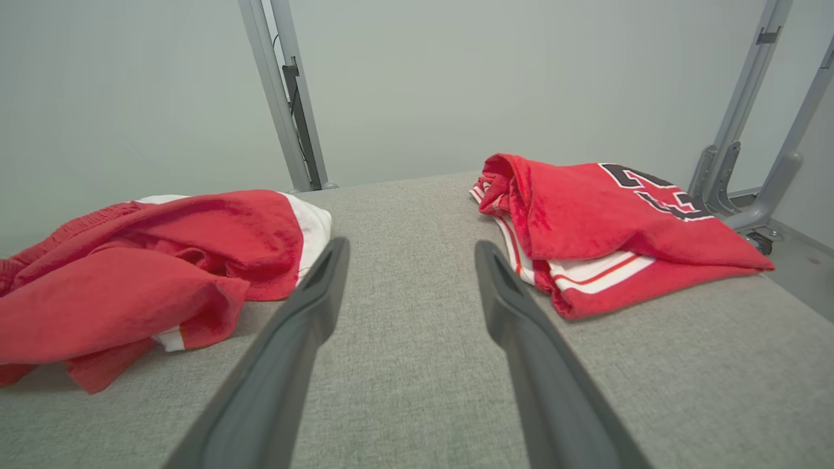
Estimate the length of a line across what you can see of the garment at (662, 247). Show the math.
Physical size ≈ 20.0 cm
Endpoints: (502, 233), (763, 256)
Size in pixels = sqrt((763 - 502)^2 + (256 - 233)^2) = 262 px
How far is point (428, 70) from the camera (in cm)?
61.4
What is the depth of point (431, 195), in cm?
36.1
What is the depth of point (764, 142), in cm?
73.9
